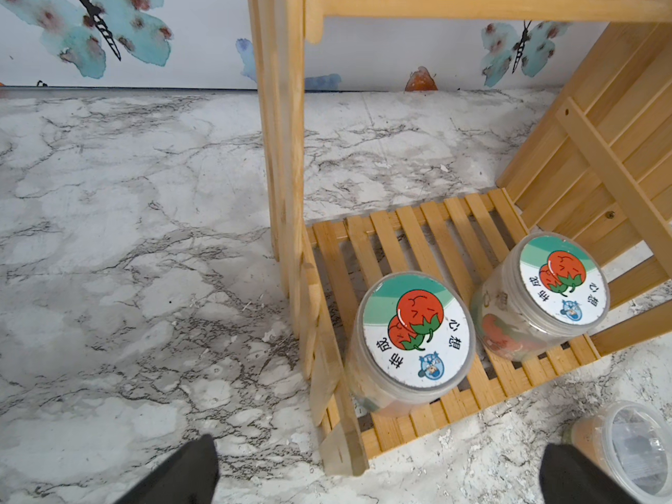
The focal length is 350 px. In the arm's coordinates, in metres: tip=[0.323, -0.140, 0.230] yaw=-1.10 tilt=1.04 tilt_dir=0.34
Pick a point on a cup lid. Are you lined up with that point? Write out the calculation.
Cup lid: at (416, 320)
Where the gripper would land if lowered straight down: (320, 483)
Offset right in the picture ≈ 0.050 m
Offset up in the picture ≈ 0.086 m
Picture right, in the arm's axes = (cos(yaw), sin(yaw)) = (cos(-1.10), sin(-1.10)) = (0.454, -0.891)
Picture up, in the arm's axes = (-sin(yaw), cos(yaw)) = (0.891, 0.454)
Move = offset right * picture right + offset up * picture up = 0.050 * (0.454, -0.891) + 0.086 * (0.891, 0.454) = (0.099, -0.006) m
Target = tip + move = (0.323, -0.140) + (0.099, -0.006) = (0.422, -0.146) m
Distance to move = sqrt(0.099^2 + (-0.006)^2) = 0.099 m
Lined up (within 0.02 m)? 0.099 >= 0.02, so no
